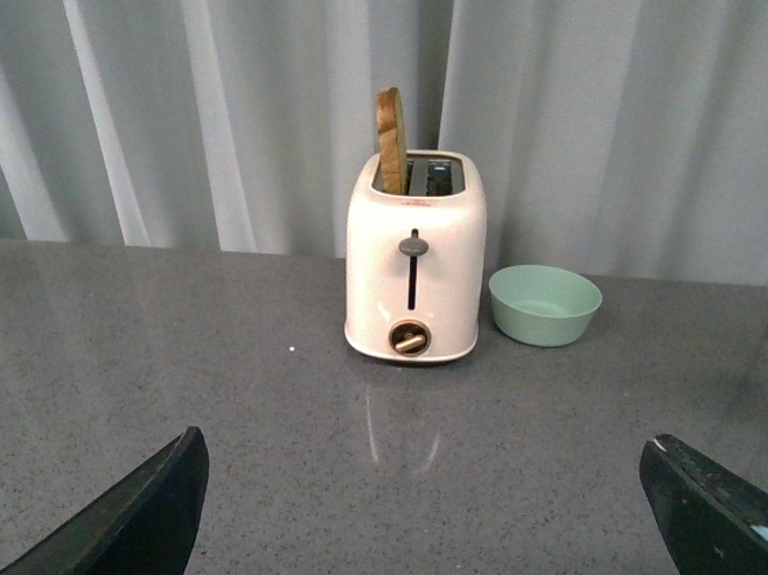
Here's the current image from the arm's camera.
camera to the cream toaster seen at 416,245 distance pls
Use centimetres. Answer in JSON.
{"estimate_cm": 45}
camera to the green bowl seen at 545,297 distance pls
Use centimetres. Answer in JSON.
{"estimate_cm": 65}
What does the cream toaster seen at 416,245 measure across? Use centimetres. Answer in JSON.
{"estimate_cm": 12}
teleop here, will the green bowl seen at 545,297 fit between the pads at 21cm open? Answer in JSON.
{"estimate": true}
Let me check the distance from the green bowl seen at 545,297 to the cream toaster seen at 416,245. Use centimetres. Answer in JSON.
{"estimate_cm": 26}
